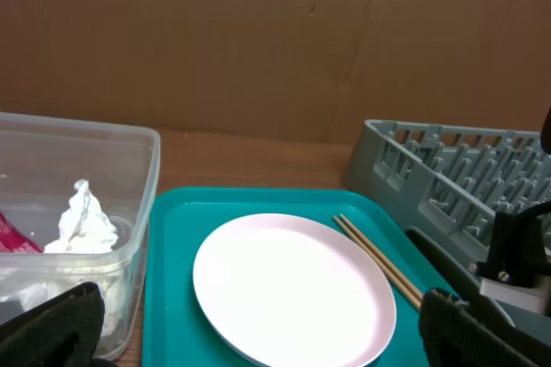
### How far does the arm still need to advance before the fingertips are even with the plate at pixel column 293, row 290?
A: 7 in B: 4 in
A: 7 in

### Is the gripper more to the left than the plate at pixel column 293, row 290 is?
A: Yes B: No
A: Yes

